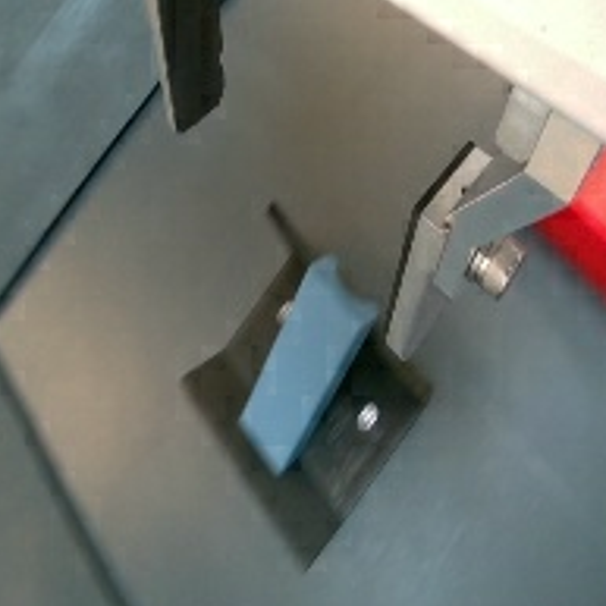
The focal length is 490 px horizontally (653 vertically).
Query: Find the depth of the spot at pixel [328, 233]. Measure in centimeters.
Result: 35.6 cm
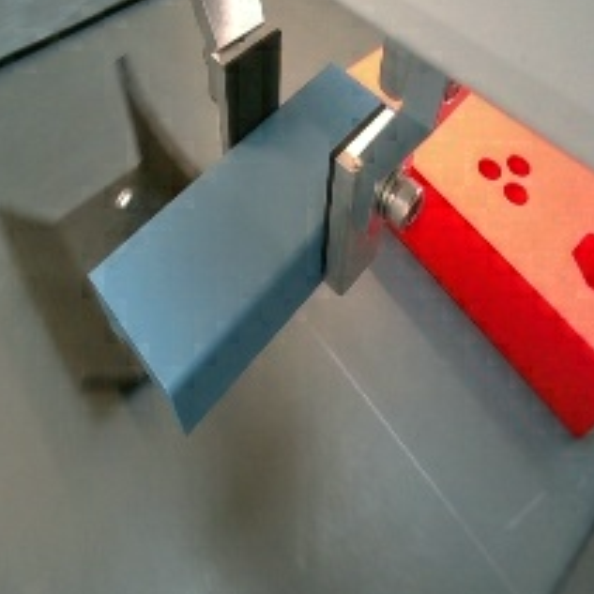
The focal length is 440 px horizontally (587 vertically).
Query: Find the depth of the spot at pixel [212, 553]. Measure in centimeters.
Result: 22.4 cm
